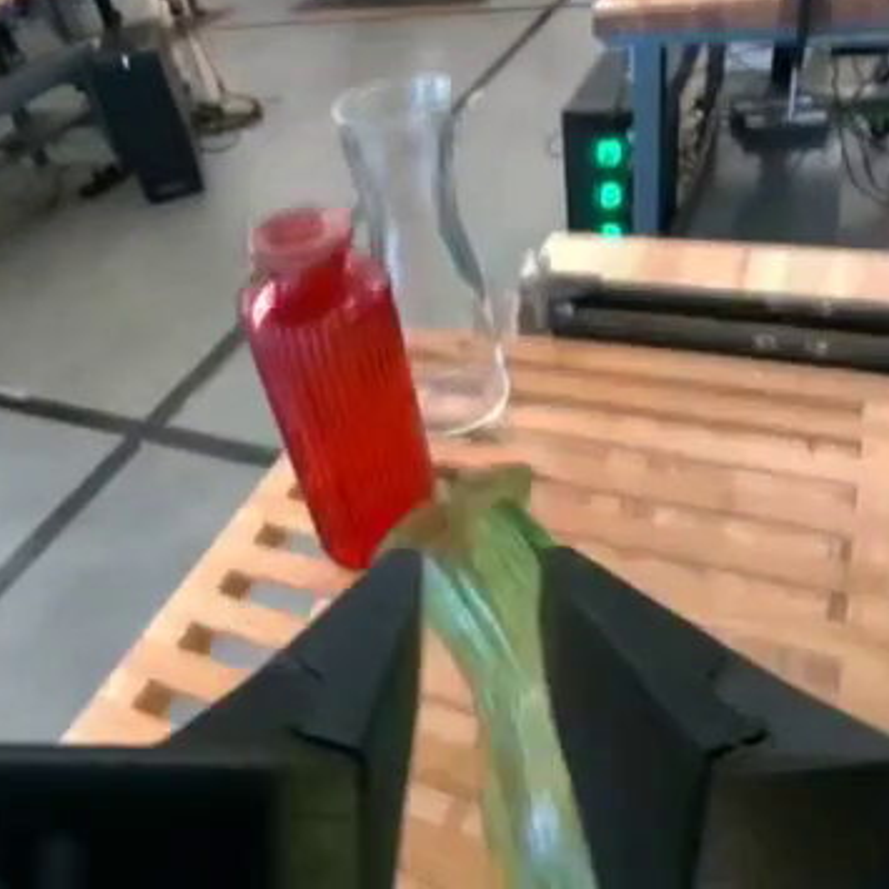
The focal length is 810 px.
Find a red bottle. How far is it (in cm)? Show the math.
Location: (319, 314)
Endpoints: (272, 406), (407, 361)
Size in the image = sqrt((407 - 272)^2 + (406 - 361)^2) = 142 px
Real size: about 4.8 cm
Depth = focal length * real size / size in the image = 810 * 4.8 / 142 = 27.4 cm
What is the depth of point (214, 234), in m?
3.014
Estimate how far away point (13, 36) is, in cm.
344.3
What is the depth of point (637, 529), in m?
0.307
